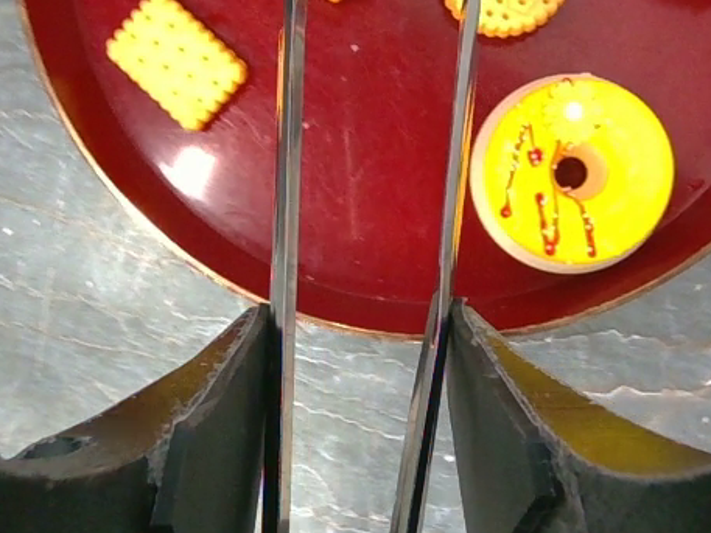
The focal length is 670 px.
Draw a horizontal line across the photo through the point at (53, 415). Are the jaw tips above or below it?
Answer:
Above.
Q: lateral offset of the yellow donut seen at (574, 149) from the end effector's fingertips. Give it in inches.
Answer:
Right 2.9in.
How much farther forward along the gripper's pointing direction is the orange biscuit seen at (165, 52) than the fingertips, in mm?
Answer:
130mm.
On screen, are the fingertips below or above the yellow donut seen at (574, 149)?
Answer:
Below.
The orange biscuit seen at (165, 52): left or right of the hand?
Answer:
Left.
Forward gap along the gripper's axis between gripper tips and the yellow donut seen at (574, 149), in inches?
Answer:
3.6in.
